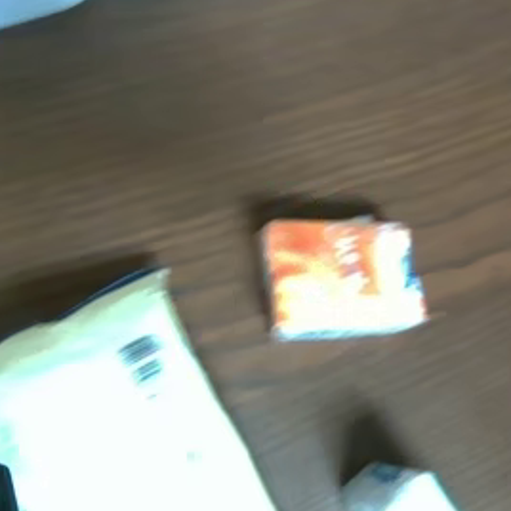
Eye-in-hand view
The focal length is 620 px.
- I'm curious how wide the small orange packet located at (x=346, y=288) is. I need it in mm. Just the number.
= 66
